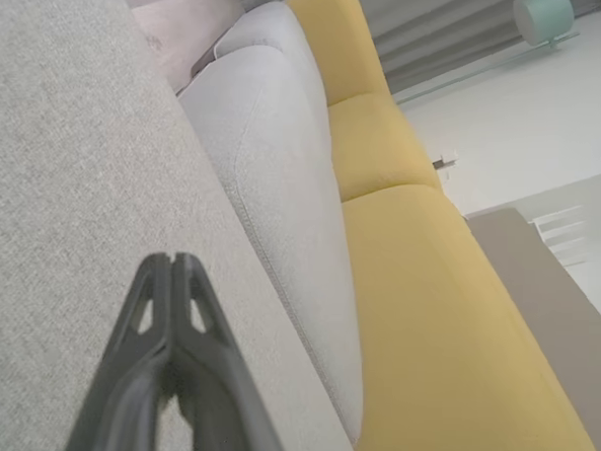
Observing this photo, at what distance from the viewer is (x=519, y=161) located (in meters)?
2.285

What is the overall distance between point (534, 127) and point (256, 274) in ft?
7.789

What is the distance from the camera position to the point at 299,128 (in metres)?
1.120

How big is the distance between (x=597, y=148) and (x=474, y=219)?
1.774 ft

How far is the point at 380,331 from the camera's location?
116.2cm

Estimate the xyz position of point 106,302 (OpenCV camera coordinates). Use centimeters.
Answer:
(-8.1, 3.3, 19.8)

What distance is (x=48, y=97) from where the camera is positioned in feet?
0.664

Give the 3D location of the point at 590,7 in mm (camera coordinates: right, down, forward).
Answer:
(1773, -1367, 3584)

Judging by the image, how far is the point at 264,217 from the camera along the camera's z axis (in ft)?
2.205

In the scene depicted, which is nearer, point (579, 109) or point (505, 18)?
point (579, 109)

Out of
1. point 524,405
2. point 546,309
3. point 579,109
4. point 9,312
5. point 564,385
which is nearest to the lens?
point 9,312

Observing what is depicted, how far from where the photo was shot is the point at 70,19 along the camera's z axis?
248mm

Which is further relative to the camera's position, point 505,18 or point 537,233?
point 505,18

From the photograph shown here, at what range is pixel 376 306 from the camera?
1244 mm

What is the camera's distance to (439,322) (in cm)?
113.9

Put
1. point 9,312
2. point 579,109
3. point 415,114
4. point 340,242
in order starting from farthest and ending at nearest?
point 415,114 → point 579,109 → point 340,242 → point 9,312

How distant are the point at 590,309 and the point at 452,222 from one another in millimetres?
399

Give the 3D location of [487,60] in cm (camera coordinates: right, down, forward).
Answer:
(118.1, -107.6, 360.7)

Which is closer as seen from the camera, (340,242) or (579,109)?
(340,242)

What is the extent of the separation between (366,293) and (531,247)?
2.470ft

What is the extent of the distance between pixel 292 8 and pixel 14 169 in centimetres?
279.1

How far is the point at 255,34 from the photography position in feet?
5.898

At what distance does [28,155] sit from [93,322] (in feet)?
0.238
